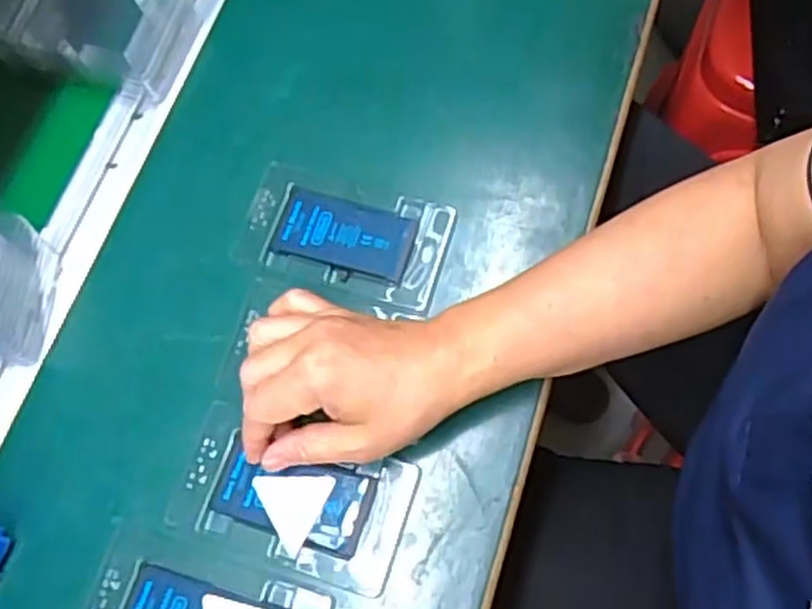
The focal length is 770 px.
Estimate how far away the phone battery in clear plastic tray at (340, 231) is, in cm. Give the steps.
Endpoints: (248, 217), (441, 268)
Physical size ≈ 12.6 cm
Apparent size = √((441 − 248)² + (268 − 217)²) = 200 px
Distance from the camera = focal length × physical size ÷ apparent size = 770 × 12.6 ÷ 200 = 48.5 cm
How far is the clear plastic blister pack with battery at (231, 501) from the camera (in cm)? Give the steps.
Endpoints: (188, 470), (401, 538)
Physical size ≈ 12.4 cm
Apparent size = √((401 − 188)² + (538 − 470)²) = 224 px
Distance from the camera = focal length × physical size ÷ apparent size = 770 × 12.4 ÷ 224 = 42.6 cm
